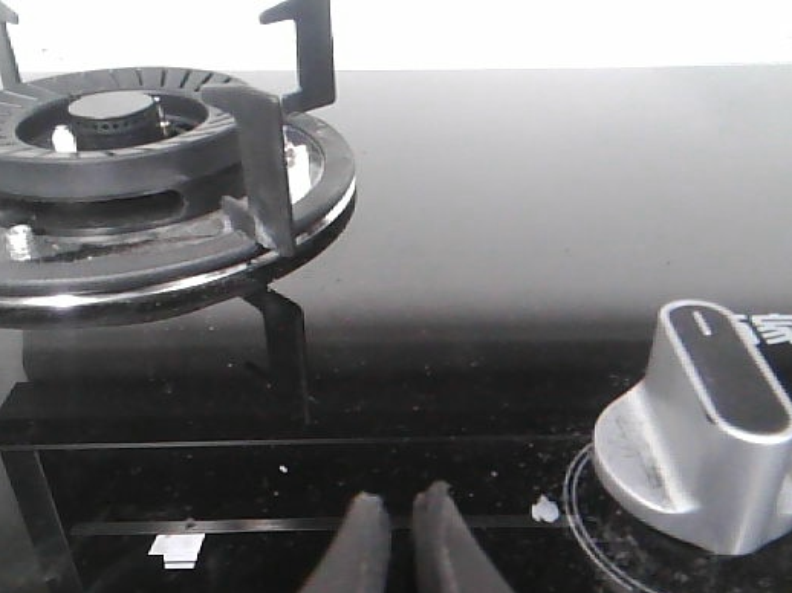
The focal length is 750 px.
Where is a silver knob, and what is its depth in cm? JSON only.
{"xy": [701, 457], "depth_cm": 14.4}
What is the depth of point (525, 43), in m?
0.557
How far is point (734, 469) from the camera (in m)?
0.138
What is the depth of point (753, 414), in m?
0.136
